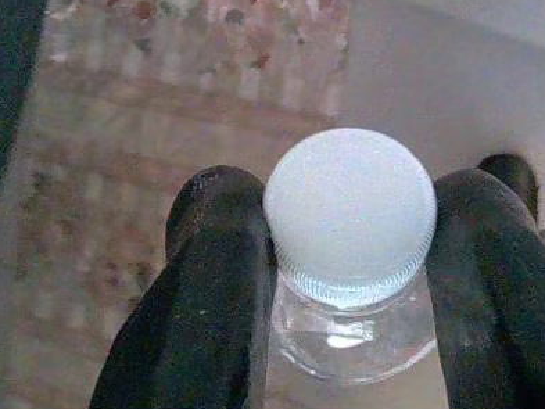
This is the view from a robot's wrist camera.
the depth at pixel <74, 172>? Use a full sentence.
The camera is separated from pixel <74, 172> by 73.7 centimetres.
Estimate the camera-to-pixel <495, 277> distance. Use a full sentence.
Pixel <495, 277> appears at a camera distance of 6.7 centimetres.
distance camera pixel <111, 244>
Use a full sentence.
The distance between the lens and pixel <111, 244> is 73.8 centimetres.
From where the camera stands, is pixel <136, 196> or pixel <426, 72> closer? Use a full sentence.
Between pixel <136, 196> and pixel <426, 72>, the one closer to the camera is pixel <426, 72>.
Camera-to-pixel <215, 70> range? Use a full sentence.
Relative to the camera, pixel <215, 70> sits at a depth of 66.6 centimetres.
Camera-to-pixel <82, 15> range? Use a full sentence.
The distance between the lens and pixel <82, 15> is 70.1 centimetres.
